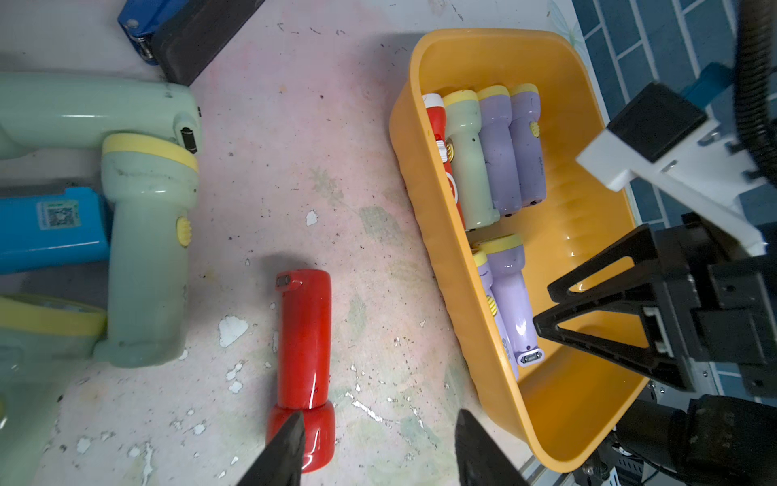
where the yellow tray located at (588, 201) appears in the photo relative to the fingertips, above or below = above
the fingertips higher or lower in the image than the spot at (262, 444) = higher
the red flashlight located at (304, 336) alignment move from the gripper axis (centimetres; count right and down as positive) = [-5.0, 3.7]
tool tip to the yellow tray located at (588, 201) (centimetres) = 36.6
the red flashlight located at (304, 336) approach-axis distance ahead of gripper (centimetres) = 7.8
